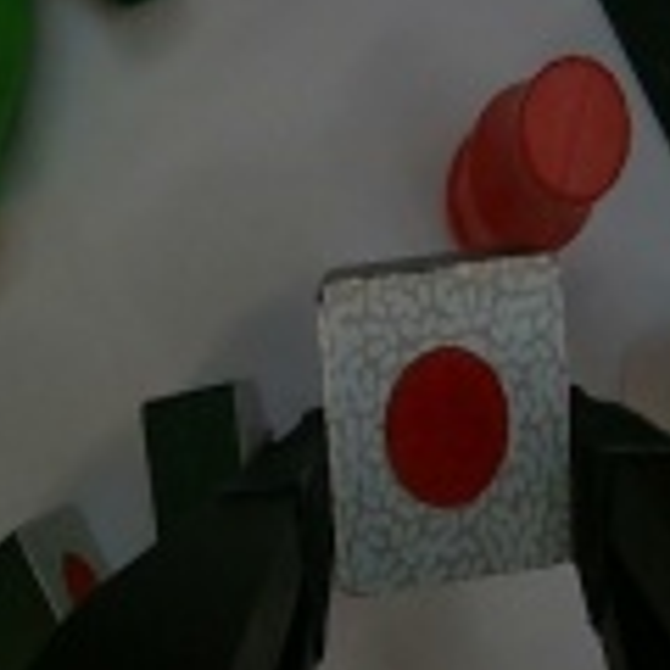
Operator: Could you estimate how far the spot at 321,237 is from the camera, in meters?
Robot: Looks like 0.230 m.
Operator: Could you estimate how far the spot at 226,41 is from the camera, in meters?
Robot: Looks like 0.234 m.
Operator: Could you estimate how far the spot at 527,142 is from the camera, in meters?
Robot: Looks like 0.160 m.
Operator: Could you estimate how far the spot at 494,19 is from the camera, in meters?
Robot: Looks like 0.232 m.
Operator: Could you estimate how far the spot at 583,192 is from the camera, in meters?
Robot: Looks like 0.160 m.
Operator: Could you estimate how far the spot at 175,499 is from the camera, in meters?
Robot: Looks like 0.201 m.
